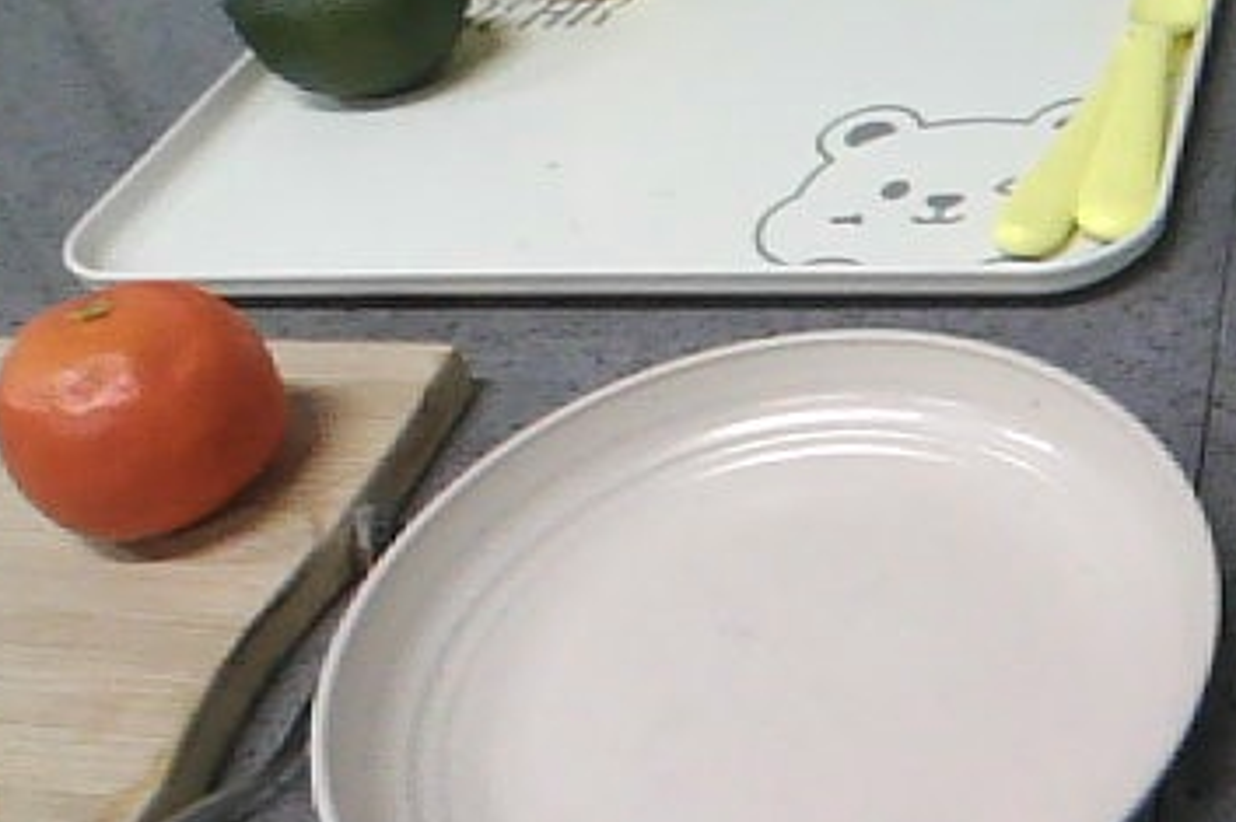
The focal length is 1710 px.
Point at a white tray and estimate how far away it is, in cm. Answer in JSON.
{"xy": [684, 131], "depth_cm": 59.0}
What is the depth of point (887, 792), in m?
0.355
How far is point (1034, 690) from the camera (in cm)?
36.5
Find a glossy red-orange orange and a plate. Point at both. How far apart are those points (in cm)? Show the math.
Glossy red-orange orange: at (138, 411), depth ~ 43.5 cm
Plate: at (817, 596), depth ~ 40.3 cm
Difference in the image plane ~ 17.8 cm
Depth difference = 43.5 - 40.3 = 3.2 cm
Straight-line distance = sqrt(difference in the image plane**2 + depth difference**2) = sqrt(17.8**2 + 3.2**2) = 18.1 cm
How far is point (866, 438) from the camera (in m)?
0.437
